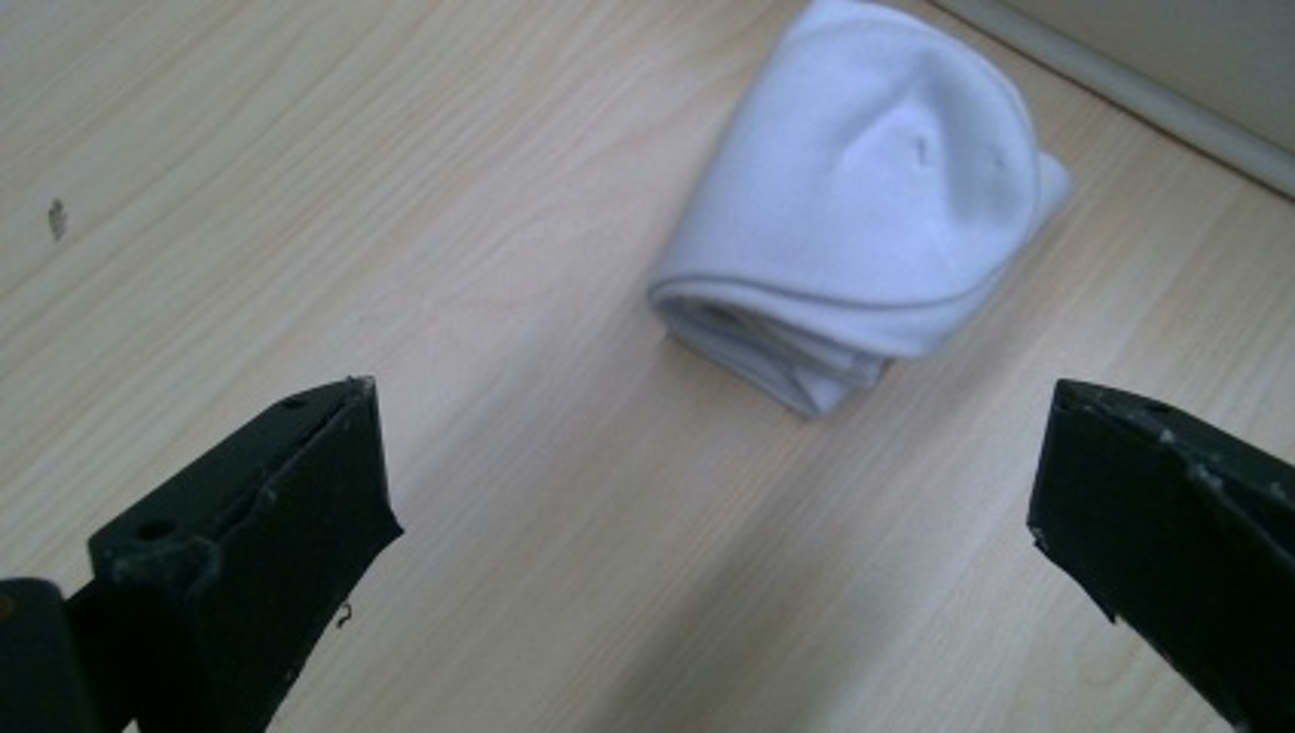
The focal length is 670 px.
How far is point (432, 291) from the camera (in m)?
0.20
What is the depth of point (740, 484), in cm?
17.3
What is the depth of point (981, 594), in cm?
16.0
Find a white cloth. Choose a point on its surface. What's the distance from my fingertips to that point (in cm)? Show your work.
Where the fingertips would meet: at (704, 410), depth: about 11.4 cm
White cloth: at (884, 184), depth: about 15.4 cm
Forward = object depth - fingertip depth = 15.4 - 11.4 = 4.0 cm
Right of the fingertips: about 4.6 cm
Down from the fingertips: about -5.0 cm
Straight-line distance = sqrt(forward^2 + right^2 + down^2) = sqrt(4.0^2 + 4.6^2 + (-5.0)^2) = 7.9 cm
